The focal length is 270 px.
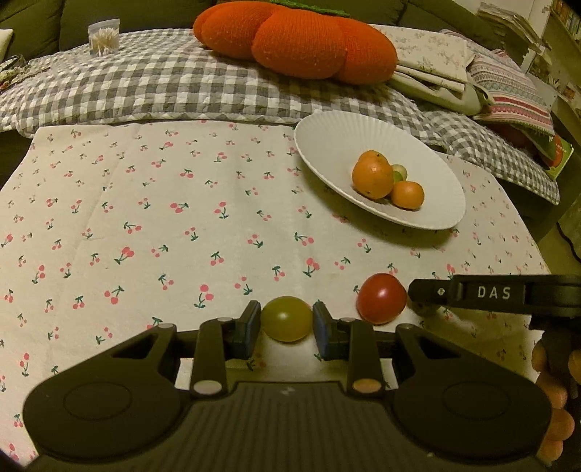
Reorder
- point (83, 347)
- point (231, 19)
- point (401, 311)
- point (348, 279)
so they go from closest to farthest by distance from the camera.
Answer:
point (83, 347) → point (401, 311) → point (348, 279) → point (231, 19)

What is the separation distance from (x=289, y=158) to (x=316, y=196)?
6.7 centimetres

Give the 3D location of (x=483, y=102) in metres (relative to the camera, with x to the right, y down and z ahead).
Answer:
(0.469, -0.339, 0.454)

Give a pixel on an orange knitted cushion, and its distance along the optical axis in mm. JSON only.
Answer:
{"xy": [290, 40], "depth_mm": 276}

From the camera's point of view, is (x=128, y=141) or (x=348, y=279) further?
(x=128, y=141)

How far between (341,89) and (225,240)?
31.7 centimetres

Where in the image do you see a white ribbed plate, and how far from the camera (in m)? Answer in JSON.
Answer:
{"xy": [428, 203], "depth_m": 0.277}

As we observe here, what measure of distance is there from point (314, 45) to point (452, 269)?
321 millimetres

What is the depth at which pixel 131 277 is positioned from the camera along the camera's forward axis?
0.18m

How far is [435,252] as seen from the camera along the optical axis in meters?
0.26

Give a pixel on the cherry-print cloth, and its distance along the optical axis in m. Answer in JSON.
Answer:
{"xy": [181, 218], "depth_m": 0.224}

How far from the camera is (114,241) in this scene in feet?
0.64

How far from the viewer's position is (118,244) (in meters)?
0.19

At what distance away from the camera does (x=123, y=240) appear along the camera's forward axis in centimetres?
19.8

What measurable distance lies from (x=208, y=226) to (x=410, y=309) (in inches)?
7.34

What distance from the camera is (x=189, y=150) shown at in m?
0.28

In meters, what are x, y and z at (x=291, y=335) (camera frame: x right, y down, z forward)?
(0.003, 0.056, 0.161)

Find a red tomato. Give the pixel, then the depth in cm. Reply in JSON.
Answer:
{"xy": [381, 298], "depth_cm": 18.2}

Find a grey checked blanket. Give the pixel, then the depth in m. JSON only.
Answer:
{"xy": [145, 87], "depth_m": 0.287}

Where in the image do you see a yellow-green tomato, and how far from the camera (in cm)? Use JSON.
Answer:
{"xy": [287, 319], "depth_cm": 15.9}

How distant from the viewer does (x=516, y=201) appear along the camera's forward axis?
0.51 metres

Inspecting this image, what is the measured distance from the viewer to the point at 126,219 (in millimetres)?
211

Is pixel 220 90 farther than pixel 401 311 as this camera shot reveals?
Yes
